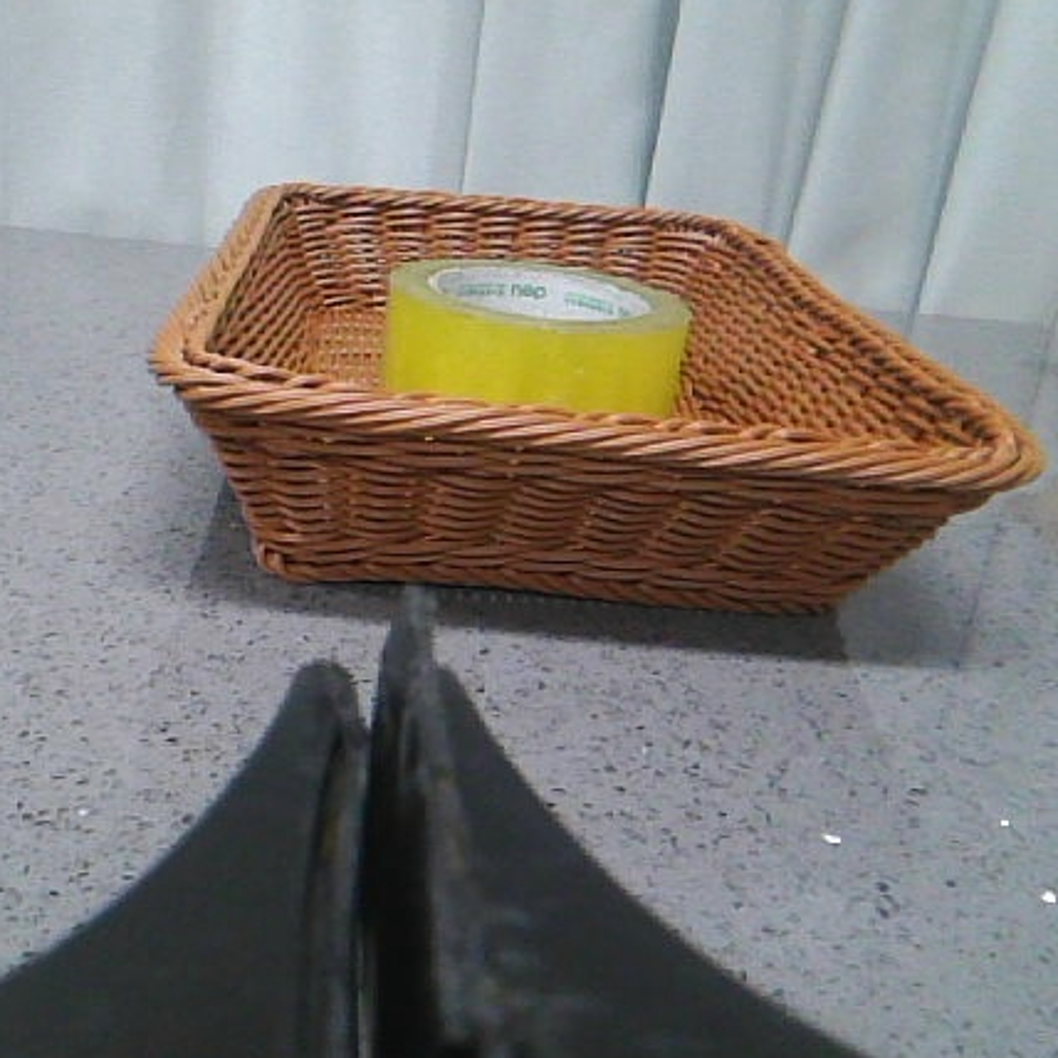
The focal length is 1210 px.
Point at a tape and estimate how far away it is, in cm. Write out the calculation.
Pixel: (503, 332)
Opposite edges: (386, 318), (684, 351)
Apparent span = √((684 − 386)² + (351 − 318)²) = 300 px
True span ≈ 10.5 cm
Distance from the camera = focal length × true span / apparent span = 1210 × 10.5 / 300 = 42.4 cm
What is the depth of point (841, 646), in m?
0.35
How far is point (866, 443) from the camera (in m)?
0.31
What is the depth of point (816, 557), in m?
0.34
